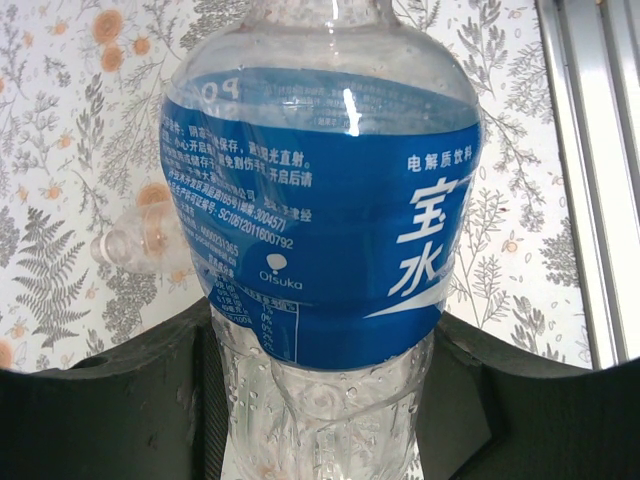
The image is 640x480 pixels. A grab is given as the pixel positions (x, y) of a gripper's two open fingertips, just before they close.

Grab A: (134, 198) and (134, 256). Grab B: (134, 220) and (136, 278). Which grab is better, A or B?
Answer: A

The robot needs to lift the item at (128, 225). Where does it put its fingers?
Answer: [[140, 253], [142, 198]]

